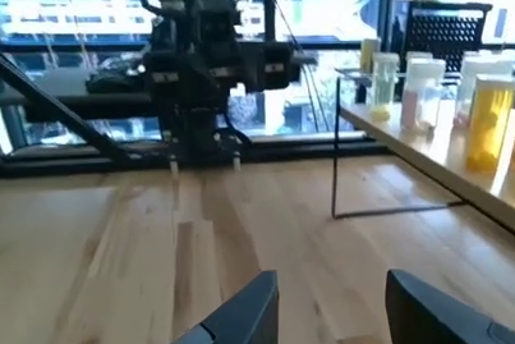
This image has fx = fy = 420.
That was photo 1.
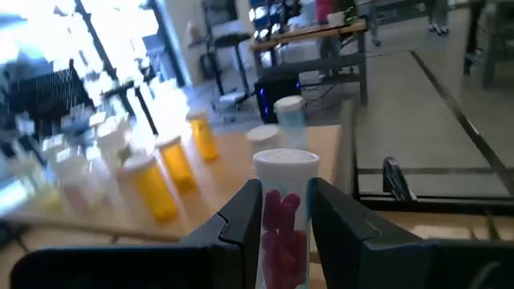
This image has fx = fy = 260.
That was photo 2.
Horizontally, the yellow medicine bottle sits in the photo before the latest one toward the right.
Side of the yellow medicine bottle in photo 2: left.
